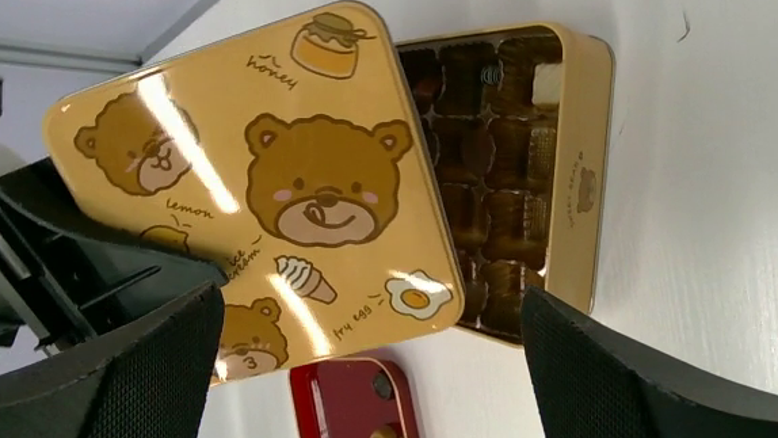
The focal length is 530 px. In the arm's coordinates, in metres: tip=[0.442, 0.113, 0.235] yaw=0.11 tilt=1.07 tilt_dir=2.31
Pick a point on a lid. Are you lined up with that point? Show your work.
Lid: at (262, 152)
Where the gripper would land if lowered straight down: (659, 246)
Offset right in the picture: about -0.127 m
Offset up in the picture: about 0.048 m
Picture right, in the arm's axes = (cos(yaw), sin(yaw)) = (cos(0.11), sin(0.11)) = (0.994, 0.110)
Picture up, in the arm's axes = (-sin(yaw), cos(yaw)) = (-0.110, 0.994)
Move = offset right * picture right + offset up * picture up = -0.127 * (0.994, 0.110) + 0.048 * (-0.110, 0.994) = (-0.132, 0.034) m
Target = tip + move = (0.442, 0.113) + (-0.132, 0.034) = (0.310, 0.147) m
Distance to move = sqrt((-0.132)^2 + 0.034^2) = 0.136 m
Lined up (within 0.02 m)? 0.136 >= 0.02, so no
